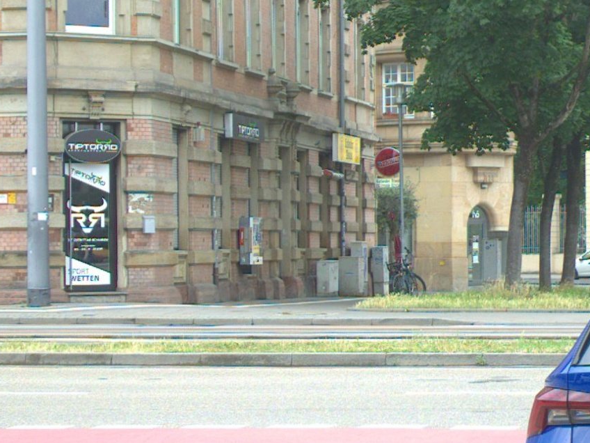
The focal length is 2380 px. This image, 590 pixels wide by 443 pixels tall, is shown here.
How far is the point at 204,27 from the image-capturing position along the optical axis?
47155 millimetres

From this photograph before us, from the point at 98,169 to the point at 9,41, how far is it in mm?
2823

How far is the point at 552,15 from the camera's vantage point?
4158 cm

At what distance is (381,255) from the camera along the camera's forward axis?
201 feet

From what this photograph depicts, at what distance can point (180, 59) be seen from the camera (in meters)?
45.0

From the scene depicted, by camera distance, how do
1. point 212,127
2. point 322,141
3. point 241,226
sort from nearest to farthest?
point 212,127, point 241,226, point 322,141

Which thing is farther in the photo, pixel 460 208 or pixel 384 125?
pixel 460 208

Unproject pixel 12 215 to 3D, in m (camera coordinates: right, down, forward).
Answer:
(-5.11, -0.11, 43.24)

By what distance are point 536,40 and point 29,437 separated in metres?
27.2

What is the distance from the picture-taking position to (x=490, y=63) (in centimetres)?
4398

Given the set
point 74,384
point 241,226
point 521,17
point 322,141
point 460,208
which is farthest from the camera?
point 460,208

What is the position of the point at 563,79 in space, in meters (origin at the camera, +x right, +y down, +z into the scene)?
(5.59, -2.93, 49.44)

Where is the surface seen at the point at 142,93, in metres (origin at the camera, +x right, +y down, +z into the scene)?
(-2.80, -2.34, 44.04)

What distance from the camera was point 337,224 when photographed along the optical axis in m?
59.1

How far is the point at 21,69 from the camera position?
1701 inches

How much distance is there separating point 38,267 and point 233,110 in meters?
7.37

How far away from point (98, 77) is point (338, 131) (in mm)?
17072

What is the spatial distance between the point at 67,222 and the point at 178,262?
295cm

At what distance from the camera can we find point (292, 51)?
180 feet

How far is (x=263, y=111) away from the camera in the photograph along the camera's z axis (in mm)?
51672

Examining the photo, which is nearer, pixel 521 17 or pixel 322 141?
pixel 521 17

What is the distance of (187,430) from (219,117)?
30281mm

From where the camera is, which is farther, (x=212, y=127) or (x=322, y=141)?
(x=322, y=141)
